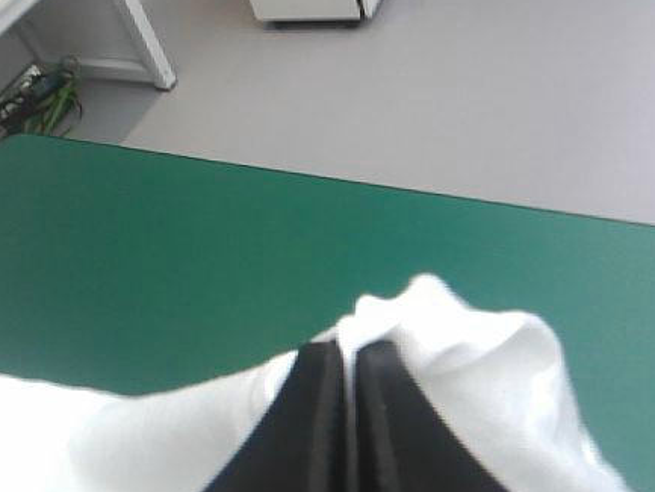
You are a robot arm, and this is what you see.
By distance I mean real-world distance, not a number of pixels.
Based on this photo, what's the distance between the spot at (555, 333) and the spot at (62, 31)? They're about 7.5 feet apart.
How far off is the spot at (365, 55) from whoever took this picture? 7.4 feet.
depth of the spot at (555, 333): Estimated at 2.0 feet.
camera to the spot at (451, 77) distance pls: Looks like 6.8 feet.
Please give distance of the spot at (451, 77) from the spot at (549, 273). Roughly 4.9 feet in a straight line.
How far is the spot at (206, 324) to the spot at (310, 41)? roughly 6.1 feet
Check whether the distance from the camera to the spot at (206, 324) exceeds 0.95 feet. Yes.
